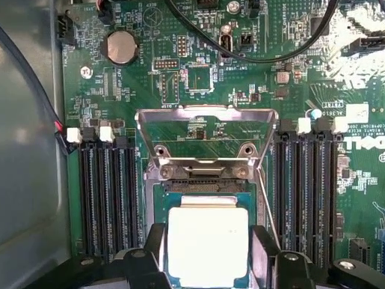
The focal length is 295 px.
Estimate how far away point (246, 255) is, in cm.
14.1
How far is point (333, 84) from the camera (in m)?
0.180
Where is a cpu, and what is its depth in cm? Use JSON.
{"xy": [206, 245], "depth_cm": 14.2}
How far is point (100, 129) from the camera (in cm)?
17.5
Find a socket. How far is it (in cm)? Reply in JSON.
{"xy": [170, 171], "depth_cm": 18.5}
